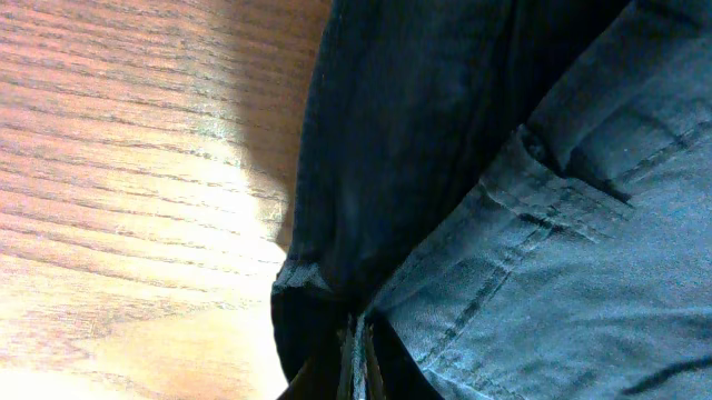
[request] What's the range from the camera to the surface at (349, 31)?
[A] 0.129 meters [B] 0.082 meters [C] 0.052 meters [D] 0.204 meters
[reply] [B]
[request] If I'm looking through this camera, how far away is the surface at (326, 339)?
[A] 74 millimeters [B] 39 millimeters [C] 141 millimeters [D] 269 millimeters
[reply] [A]
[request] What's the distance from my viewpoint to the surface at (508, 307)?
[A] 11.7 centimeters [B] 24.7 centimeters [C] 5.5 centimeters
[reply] [A]
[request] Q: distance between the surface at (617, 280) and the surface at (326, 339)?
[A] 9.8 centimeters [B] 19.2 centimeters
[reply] [A]
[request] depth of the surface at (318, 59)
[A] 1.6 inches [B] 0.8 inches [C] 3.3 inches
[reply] [C]
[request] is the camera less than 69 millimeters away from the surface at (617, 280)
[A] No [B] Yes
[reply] [A]
